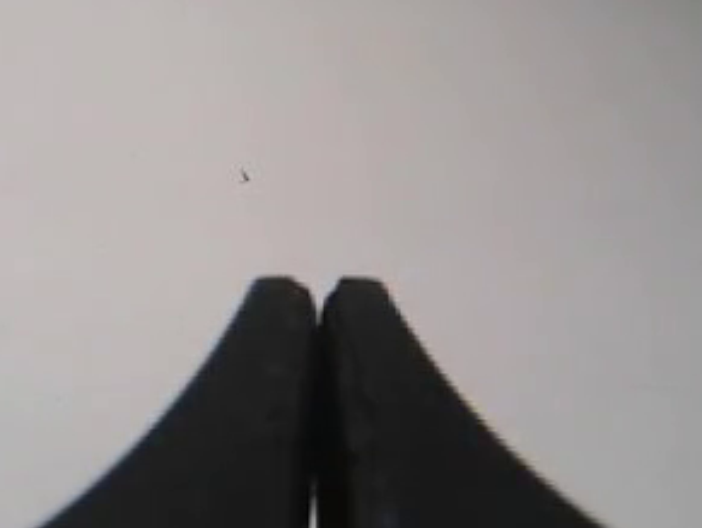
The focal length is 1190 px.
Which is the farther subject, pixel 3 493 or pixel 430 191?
pixel 430 191

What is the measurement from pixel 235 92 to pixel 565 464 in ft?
0.67

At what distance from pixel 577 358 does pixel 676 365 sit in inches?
1.24

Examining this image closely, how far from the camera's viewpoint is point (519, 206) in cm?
44.3

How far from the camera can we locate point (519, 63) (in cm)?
51.7

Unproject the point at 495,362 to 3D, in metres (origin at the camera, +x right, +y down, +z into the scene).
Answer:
(0.045, 0.030, 0.384)

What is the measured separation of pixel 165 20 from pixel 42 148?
10.4 centimetres

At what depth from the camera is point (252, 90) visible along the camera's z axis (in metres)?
0.48

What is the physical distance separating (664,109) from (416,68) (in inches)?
4.13

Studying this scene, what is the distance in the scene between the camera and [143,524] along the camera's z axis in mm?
73

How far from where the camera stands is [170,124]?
0.46 m

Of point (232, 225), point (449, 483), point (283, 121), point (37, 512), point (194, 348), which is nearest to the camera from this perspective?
point (449, 483)

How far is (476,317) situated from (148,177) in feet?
0.42

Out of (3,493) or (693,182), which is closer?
(3,493)

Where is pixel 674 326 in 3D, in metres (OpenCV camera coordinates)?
(0.106, 0.020, 0.405)

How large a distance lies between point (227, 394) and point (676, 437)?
300 mm

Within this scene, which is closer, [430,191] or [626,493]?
[626,493]

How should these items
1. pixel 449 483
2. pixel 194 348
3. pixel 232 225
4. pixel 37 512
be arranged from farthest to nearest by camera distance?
pixel 232 225 > pixel 194 348 > pixel 37 512 > pixel 449 483

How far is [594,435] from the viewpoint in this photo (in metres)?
0.37

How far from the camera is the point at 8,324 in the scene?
371 millimetres

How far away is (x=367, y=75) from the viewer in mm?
495

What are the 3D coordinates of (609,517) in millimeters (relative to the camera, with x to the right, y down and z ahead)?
(71, 69, 347)

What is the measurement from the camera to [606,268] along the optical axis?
1.387 feet
